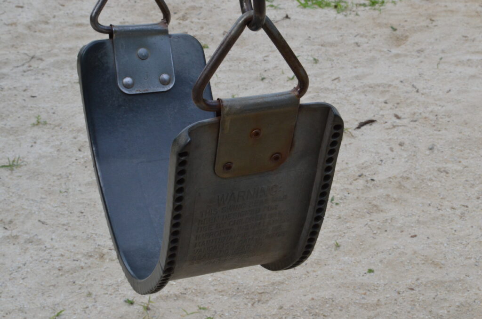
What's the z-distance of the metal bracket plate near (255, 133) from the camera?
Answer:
Approximately 815 millimeters.
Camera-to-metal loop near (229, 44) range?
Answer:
Approximately 776 millimeters.
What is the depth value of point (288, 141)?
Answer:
Approximately 838 millimeters.
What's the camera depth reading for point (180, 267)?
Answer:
Approximately 901 millimeters.
